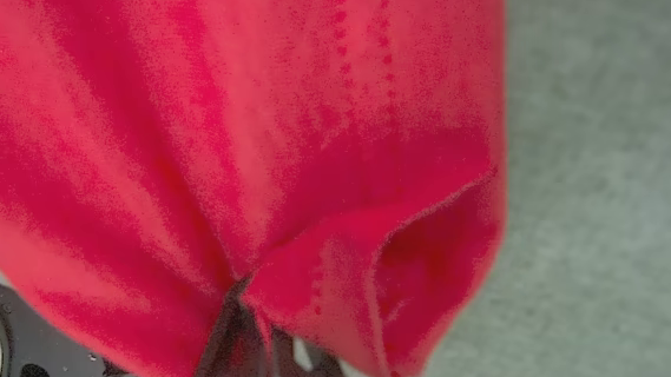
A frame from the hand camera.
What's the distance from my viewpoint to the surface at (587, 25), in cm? 7.4 cm
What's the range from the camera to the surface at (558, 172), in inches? 3.2 in
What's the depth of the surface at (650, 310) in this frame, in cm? 8.7 cm
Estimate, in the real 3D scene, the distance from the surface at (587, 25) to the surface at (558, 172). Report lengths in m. 0.018 m
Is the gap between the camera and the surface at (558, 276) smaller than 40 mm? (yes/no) no
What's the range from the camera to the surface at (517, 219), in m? 0.086 m
